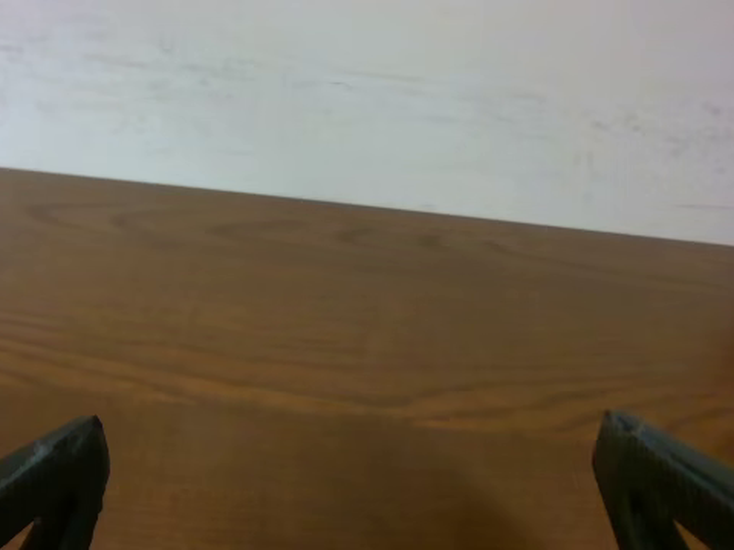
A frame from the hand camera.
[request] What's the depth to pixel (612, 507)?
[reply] 92mm
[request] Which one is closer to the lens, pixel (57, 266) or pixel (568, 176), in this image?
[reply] pixel (57, 266)
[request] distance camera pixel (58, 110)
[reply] 546mm
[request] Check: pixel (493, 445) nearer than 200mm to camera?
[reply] no
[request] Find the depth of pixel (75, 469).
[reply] 83mm
